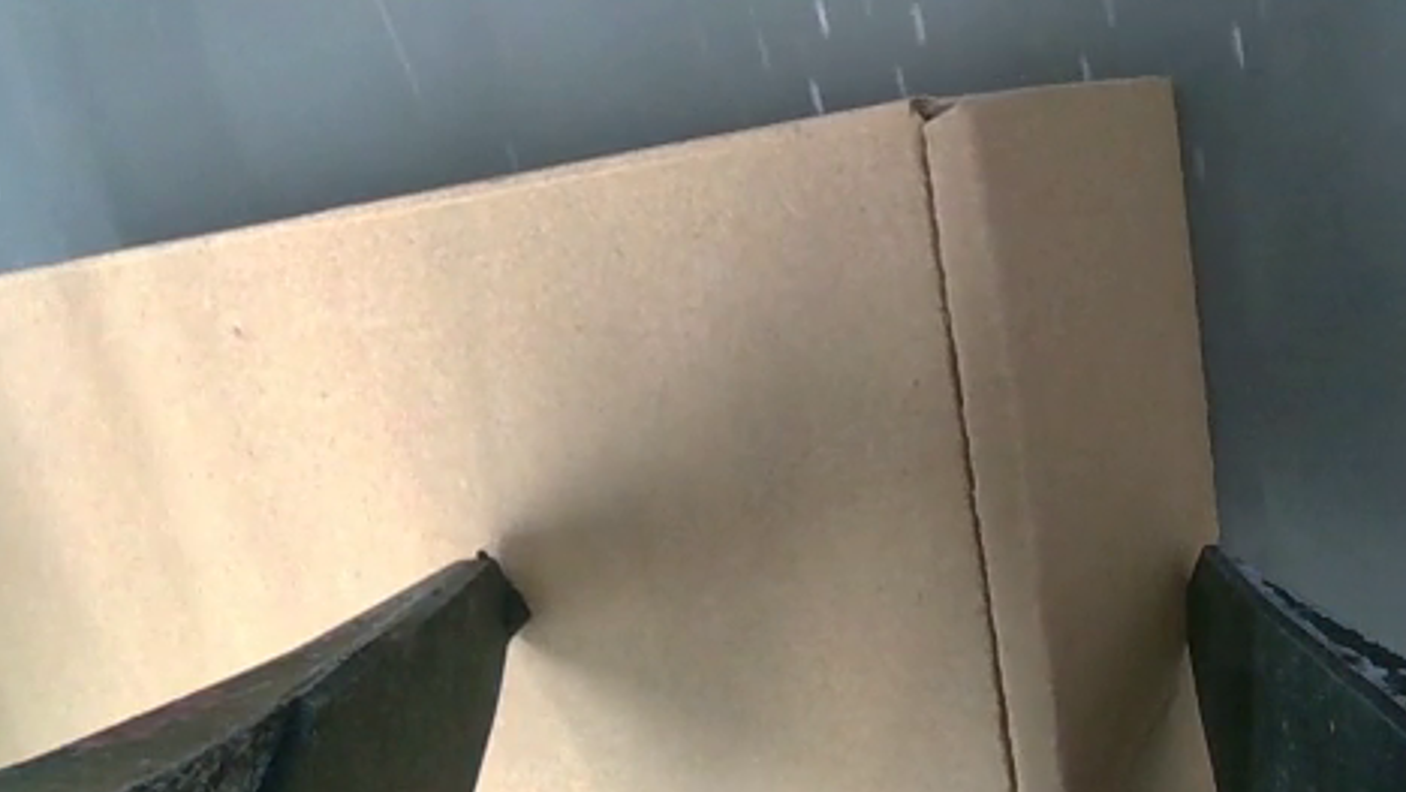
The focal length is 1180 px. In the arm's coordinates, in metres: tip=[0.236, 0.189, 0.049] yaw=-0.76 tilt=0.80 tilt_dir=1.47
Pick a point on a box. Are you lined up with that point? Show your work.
Box: at (814, 414)
Going straight down, the gripper lands at: (849, 582)
Error right in the image: about 0.011 m, after correcting for the viewing angle (in raw pixels, the point is left of the landing spot)
Error up in the image: about 0.029 m
Image right, in the arm's axes = (cos(yaw), sin(yaw)) = (cos(-0.76), sin(-0.76)) = (0.725, -0.689)
Image up, in the arm's axes = (-sin(yaw), cos(yaw)) = (0.689, 0.725)
Move = error right * image right + error up * image up = 0.011 * (0.725, -0.689) + 0.029 * (0.689, 0.725) = (0.028, 0.013) m
Target = tip + move = (0.236, 0.189) + (0.028, 0.013) = (0.264, 0.202) m
Length of the move = sqrt(0.028^2 + 0.013^2) = 0.031 m
Lined up (within 0.02 m)? 0.031 >= 0.02, so no
